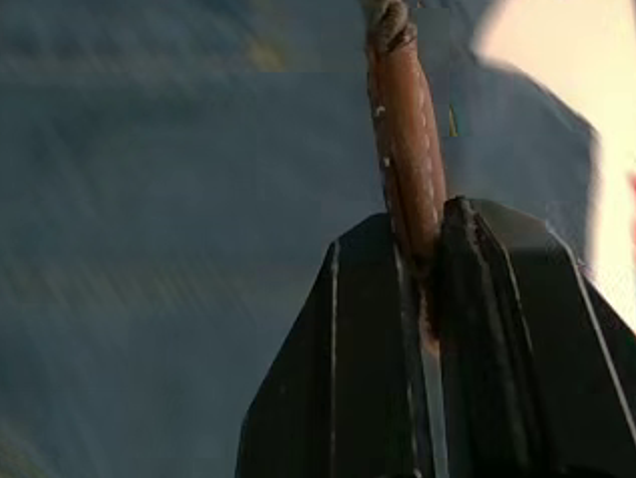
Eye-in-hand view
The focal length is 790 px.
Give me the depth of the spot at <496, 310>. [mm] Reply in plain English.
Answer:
The spot at <496, 310> sits 71 millimeters from the camera.
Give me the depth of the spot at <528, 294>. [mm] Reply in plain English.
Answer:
The spot at <528, 294> sits 71 millimeters from the camera.
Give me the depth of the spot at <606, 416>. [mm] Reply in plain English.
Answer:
The spot at <606, 416> sits 61 millimeters from the camera.
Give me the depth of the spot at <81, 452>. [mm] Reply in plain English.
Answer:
The spot at <81, 452> sits 222 millimeters from the camera.
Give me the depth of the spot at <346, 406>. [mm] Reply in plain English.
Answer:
The spot at <346, 406> sits 65 millimeters from the camera.
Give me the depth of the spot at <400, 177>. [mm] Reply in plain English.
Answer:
The spot at <400, 177> sits 87 millimeters from the camera.
